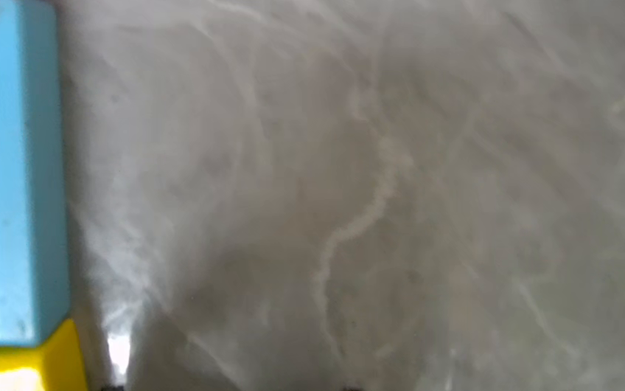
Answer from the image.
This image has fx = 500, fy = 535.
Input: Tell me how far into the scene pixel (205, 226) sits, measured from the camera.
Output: 9.8 centimeters
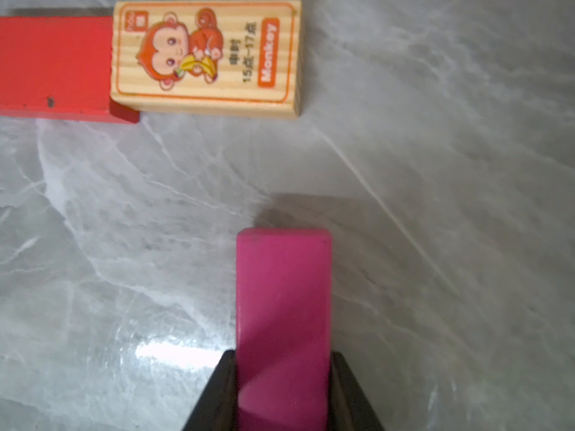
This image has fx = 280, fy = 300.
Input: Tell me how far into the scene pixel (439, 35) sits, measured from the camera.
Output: 8.8 centimeters
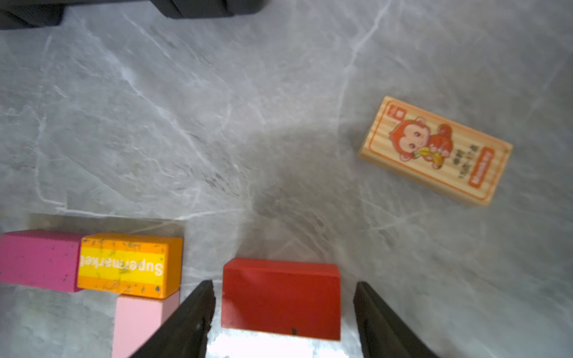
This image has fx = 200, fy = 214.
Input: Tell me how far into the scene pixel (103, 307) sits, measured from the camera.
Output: 13.0 centimeters
